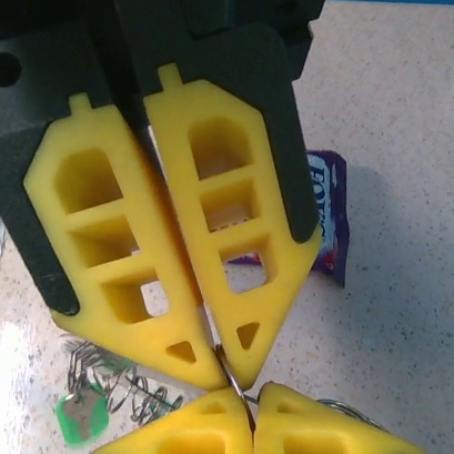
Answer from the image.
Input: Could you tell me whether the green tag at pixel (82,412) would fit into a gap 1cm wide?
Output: No
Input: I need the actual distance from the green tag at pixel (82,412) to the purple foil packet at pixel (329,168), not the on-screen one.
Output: 27.9cm
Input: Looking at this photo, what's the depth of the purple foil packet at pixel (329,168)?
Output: 39.2cm
